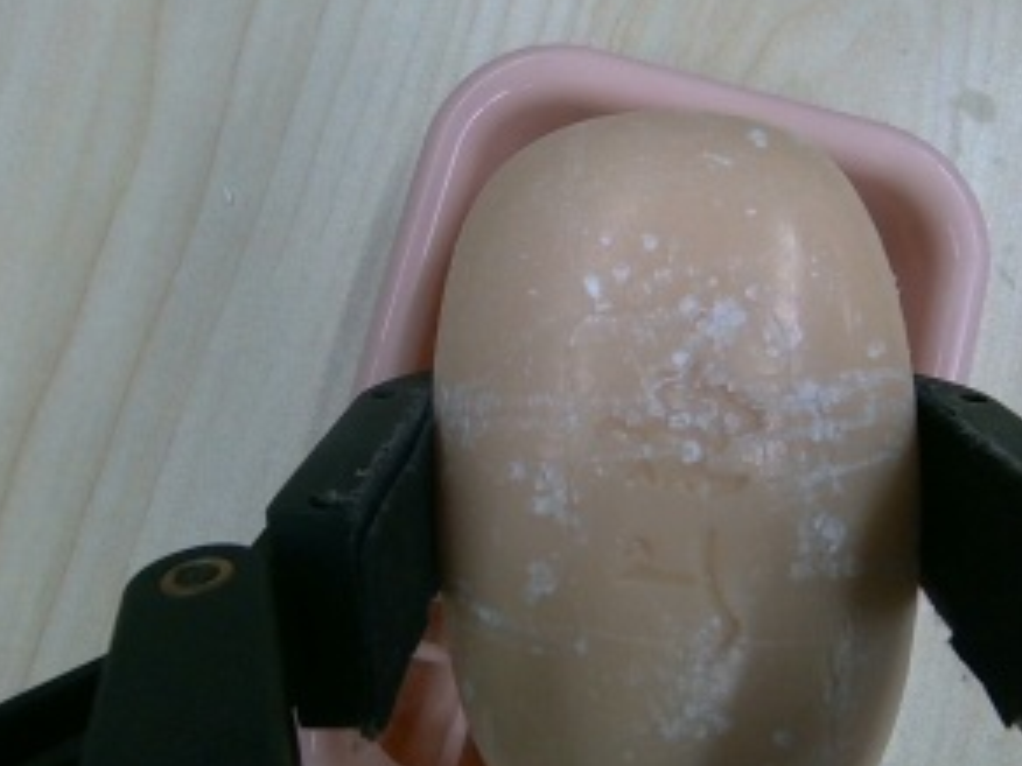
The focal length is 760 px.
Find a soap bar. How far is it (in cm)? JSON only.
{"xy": [670, 372], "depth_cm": 7.3}
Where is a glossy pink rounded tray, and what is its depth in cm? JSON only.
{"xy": [554, 85], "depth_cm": 11.4}
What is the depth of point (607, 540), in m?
0.073
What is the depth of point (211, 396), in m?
0.140
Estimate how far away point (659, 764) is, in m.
0.071
